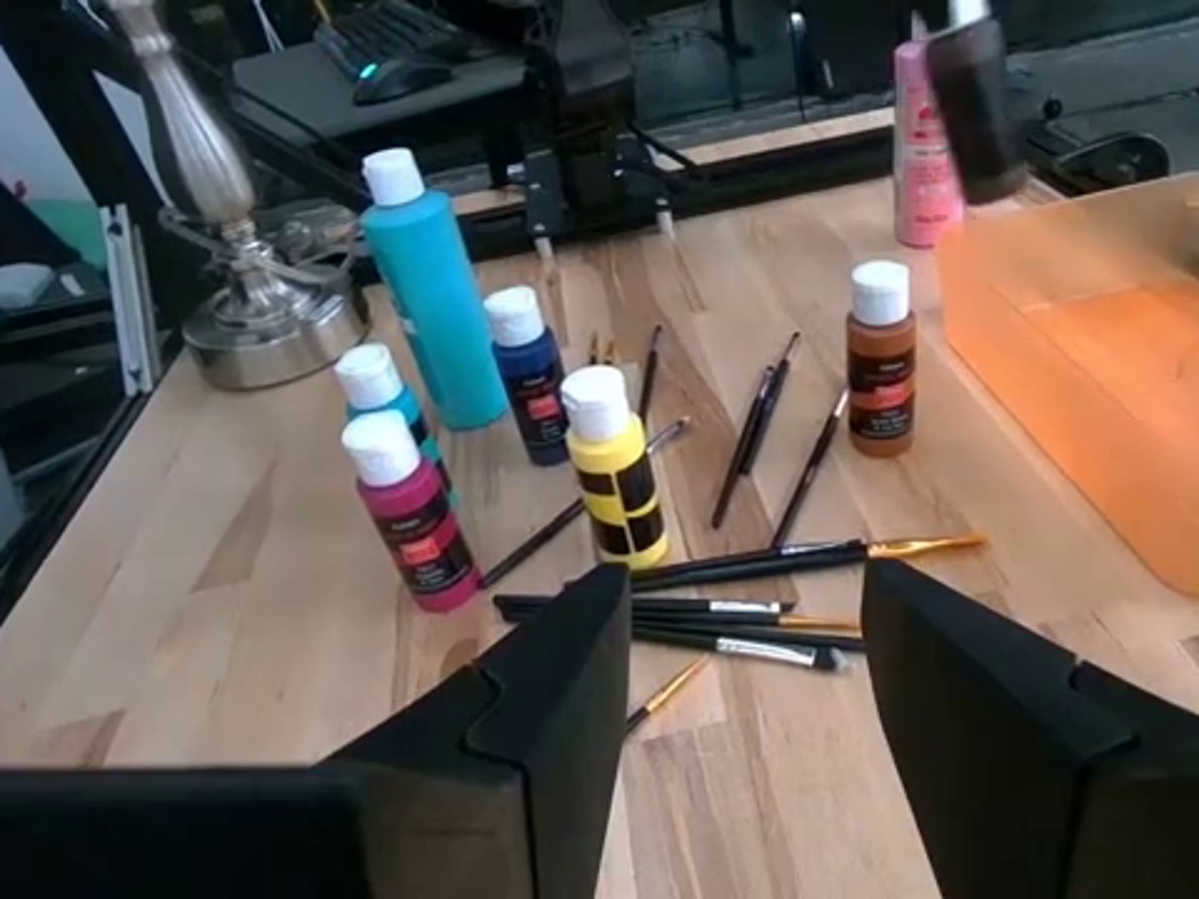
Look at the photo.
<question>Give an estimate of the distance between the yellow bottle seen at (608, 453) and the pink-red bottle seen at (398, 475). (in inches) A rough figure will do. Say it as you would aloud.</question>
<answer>Three inches.</answer>
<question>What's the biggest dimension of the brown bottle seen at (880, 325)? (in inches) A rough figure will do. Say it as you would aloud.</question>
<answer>Four inches.</answer>
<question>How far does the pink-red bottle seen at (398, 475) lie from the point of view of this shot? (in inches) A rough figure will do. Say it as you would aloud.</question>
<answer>Thirteen inches.</answer>
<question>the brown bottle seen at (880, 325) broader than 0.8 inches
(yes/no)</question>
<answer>Yes.</answer>
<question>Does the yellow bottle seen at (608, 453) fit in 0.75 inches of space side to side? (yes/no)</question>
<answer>No.</answer>
